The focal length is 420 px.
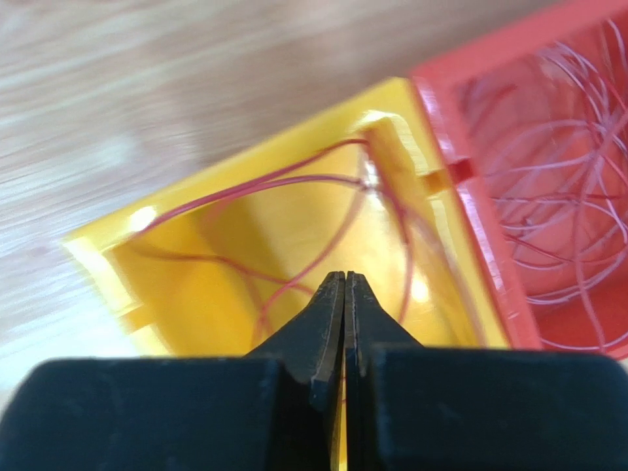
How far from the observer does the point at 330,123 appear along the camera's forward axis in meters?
0.128

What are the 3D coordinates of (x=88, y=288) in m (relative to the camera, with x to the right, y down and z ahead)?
(-0.117, 0.027, 0.228)

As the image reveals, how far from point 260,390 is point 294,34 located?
0.189 meters

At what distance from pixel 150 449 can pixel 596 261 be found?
247 millimetres

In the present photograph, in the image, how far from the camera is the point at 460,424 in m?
0.030

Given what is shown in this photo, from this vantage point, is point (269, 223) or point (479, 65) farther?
point (269, 223)

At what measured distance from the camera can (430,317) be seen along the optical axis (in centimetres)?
23.1

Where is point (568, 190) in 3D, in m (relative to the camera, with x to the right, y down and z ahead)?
(0.132, -0.023, 0.208)

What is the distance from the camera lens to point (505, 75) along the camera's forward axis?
0.193 m

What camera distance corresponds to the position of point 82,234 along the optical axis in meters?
0.137

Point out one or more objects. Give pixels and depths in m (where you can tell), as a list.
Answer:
- red cable (255,186)
- yellow bin (226,245): 0.216 m

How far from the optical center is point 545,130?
0.200m

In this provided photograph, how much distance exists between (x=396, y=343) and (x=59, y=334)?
0.713 ft

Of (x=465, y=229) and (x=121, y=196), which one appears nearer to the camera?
(x=465, y=229)

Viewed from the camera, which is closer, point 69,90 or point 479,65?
point 479,65

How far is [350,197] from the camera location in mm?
212

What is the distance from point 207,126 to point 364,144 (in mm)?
75

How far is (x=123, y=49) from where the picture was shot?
19.5 cm
